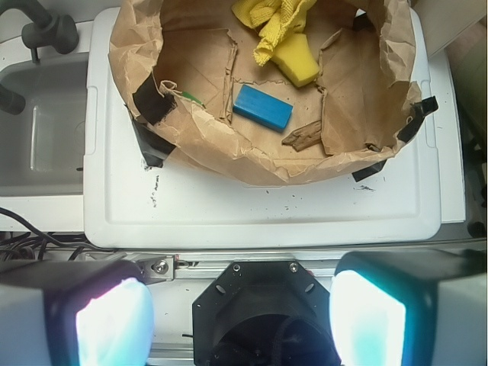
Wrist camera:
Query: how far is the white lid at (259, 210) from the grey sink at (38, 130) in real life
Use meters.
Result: Approximately 0.381 m.
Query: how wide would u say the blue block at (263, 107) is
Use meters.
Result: Approximately 0.032 m.
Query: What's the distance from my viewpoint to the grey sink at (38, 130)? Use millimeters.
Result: Approximately 388 mm.
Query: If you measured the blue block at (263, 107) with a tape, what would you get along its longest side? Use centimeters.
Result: Approximately 6.1 cm.
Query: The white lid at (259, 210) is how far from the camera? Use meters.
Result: Approximately 0.280 m.
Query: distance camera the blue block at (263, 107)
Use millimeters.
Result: Approximately 270 mm.
